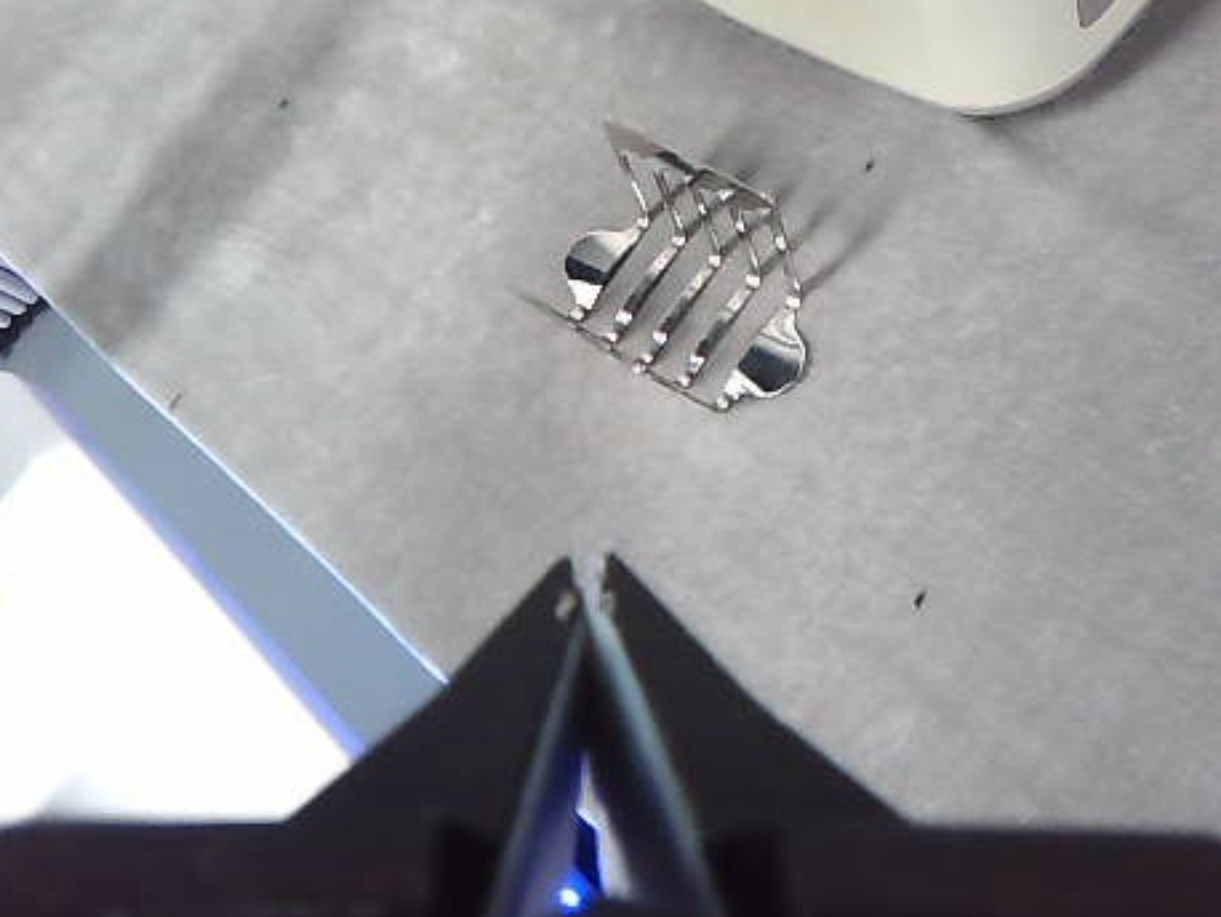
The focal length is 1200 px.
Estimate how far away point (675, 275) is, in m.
0.475
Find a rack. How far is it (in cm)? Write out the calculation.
Pixel: (694, 267)
Edge pixels: (647, 375), (737, 179)
Size in pixels = √((737 − 647)² + (375 − 179)²) = 216 px
True size ≈ 8.7 cm
Depth = focal length × true size ÷ size in pixels = 1200 × 8.7 ÷ 216 = 48.3 cm
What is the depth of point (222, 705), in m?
0.489
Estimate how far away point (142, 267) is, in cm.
59.5
